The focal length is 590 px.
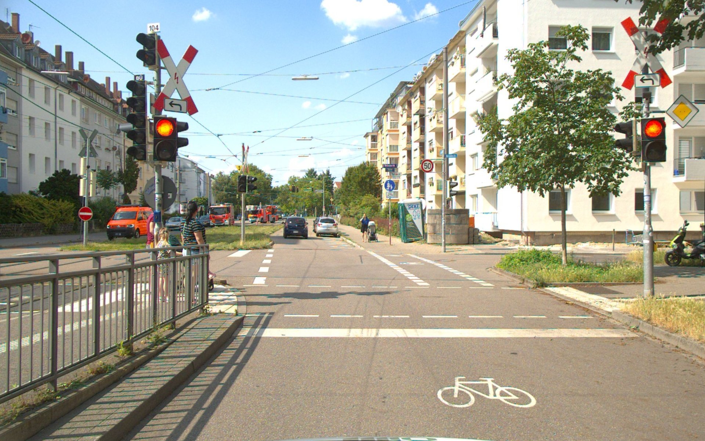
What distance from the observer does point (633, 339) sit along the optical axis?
7.28 meters

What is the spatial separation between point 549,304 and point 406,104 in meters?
61.8

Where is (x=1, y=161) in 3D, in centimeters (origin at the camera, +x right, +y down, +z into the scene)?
(-2836, -422, 4709)

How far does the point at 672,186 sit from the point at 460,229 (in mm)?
12331

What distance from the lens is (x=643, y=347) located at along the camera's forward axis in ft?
22.6

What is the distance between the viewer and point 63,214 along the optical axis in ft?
149

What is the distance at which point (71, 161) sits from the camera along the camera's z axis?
2450 inches

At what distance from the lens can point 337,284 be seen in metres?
13.2

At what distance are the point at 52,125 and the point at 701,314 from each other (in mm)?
61553

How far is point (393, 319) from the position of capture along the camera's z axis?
8.56 m

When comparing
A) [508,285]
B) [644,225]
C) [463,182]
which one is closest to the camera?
[508,285]

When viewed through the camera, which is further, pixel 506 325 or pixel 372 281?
pixel 372 281

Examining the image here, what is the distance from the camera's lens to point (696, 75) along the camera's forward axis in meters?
32.2

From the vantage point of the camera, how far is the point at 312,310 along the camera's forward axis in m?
9.37

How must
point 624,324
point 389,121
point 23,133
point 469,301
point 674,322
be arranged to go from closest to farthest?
point 674,322
point 624,324
point 469,301
point 23,133
point 389,121

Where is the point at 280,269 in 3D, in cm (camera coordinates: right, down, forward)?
(-220, 141, 1681)

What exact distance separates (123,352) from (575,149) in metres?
12.3

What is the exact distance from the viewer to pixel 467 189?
4310 cm

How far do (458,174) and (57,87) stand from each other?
40.3m

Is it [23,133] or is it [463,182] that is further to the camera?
[23,133]

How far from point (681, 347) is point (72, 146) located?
2630 inches

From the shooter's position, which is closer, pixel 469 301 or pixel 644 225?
pixel 469 301

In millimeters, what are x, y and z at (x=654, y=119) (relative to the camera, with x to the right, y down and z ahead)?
(16126, -5042, 32320)
